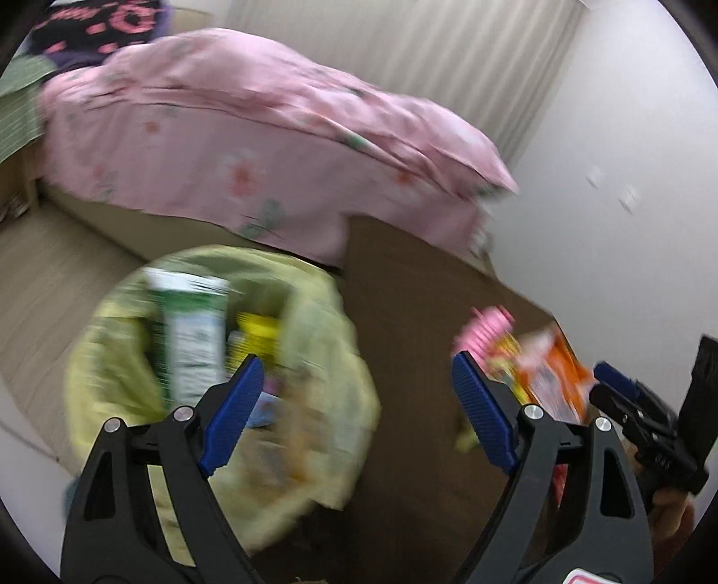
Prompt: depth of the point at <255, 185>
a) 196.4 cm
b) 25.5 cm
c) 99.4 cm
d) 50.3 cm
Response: d) 50.3 cm

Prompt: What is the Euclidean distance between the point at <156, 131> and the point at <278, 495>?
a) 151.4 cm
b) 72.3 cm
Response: b) 72.3 cm

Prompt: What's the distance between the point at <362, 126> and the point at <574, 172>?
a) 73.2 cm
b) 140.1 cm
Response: b) 140.1 cm

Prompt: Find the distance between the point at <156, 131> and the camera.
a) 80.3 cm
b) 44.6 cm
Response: b) 44.6 cm

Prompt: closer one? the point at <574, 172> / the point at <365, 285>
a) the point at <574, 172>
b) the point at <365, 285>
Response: b) the point at <365, 285>

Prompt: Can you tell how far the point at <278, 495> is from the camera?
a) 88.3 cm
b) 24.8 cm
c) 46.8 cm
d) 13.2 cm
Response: d) 13.2 cm

